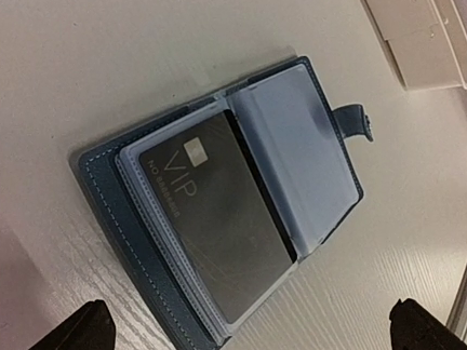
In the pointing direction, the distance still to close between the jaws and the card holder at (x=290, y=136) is 4.7 in.
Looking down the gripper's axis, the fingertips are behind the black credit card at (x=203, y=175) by 2.8 in.
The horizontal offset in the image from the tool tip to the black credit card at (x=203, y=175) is 0.8 in to the left.
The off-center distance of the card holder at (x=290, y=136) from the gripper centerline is 0.8 in to the right.
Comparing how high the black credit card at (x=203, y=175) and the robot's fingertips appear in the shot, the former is higher.
